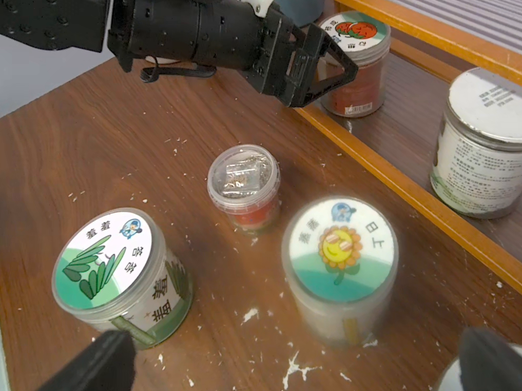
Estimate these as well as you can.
**distance gripper fingertips→the green-lidded jar @ (123, 283)?**
215 mm

**Fingertips to the red-filled jar @ (242, 182), what's the distance?**
257 mm

**How far forward along the approach axis does the sunflower-lidded jar @ (340, 248) sit relative to the gripper's fingertips?**
141 mm

**You're trying to reach the sunflower-lidded jar @ (340, 248). Move left or right?**
right

